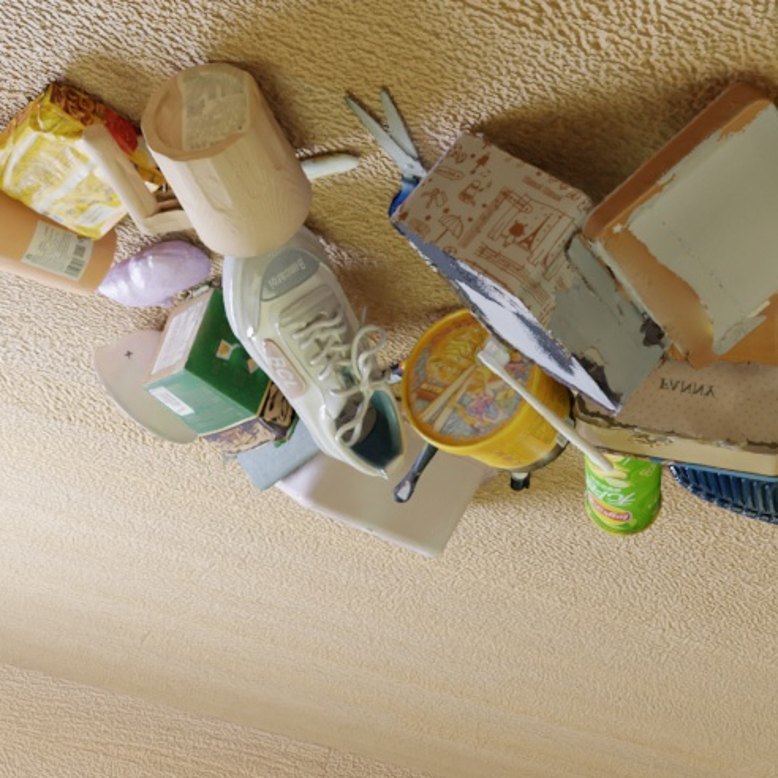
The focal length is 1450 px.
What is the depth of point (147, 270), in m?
1.139
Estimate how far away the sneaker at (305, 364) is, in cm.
109.6
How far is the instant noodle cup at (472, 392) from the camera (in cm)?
116.0
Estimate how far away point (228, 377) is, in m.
1.153
